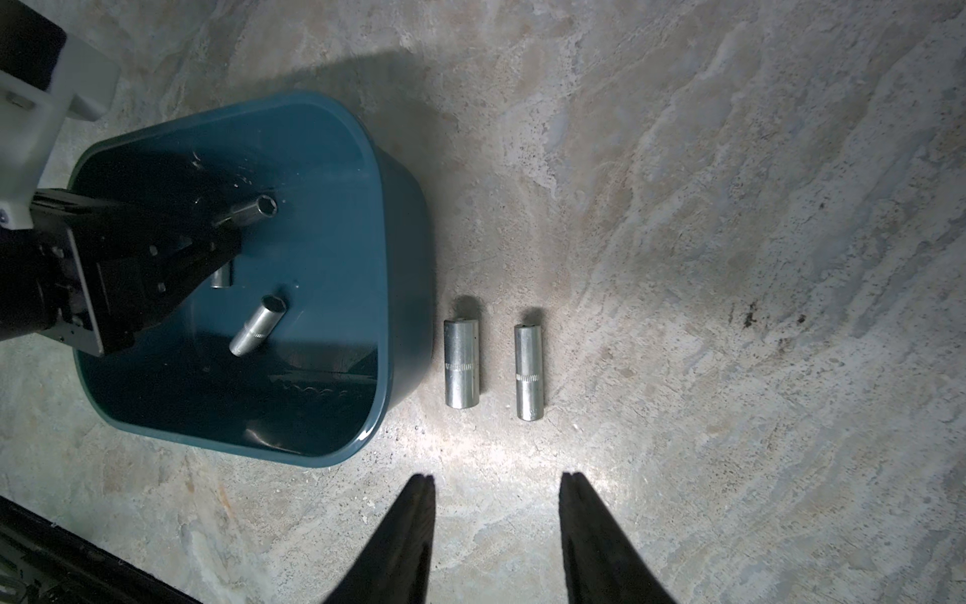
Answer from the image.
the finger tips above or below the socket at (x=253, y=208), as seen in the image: Below.
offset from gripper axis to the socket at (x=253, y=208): 16.3 centimeters to the left / 3.6 centimeters up.
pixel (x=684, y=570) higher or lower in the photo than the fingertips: Lower.
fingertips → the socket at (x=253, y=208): 23.7 centimeters.
